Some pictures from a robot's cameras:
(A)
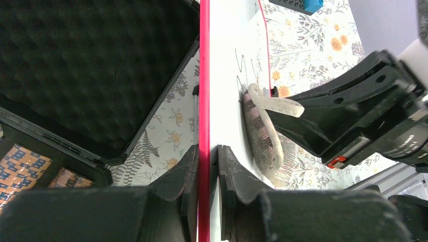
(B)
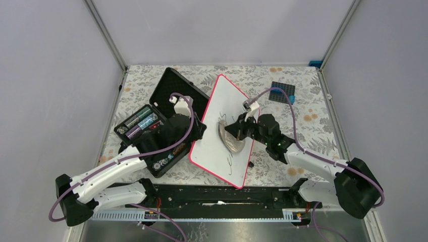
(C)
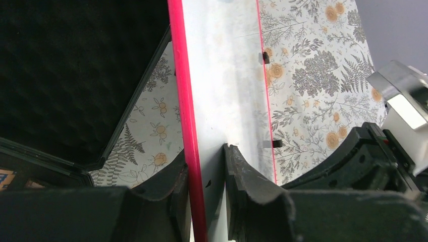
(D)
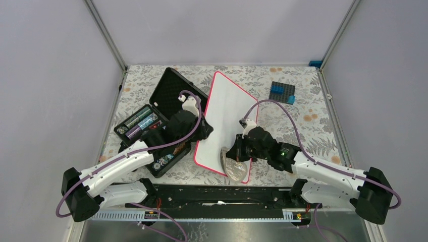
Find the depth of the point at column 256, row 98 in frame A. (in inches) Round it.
8

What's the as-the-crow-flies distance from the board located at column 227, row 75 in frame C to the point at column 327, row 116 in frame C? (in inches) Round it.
15

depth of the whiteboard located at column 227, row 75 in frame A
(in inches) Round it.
7

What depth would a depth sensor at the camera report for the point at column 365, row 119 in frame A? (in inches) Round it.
7

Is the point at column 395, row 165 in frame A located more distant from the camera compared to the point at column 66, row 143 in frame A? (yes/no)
yes

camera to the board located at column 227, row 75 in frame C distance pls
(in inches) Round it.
7

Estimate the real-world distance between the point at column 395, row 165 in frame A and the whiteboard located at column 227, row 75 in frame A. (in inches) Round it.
25

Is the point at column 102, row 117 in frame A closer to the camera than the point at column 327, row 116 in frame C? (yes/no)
yes

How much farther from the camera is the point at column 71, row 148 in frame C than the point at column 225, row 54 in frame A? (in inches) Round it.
2

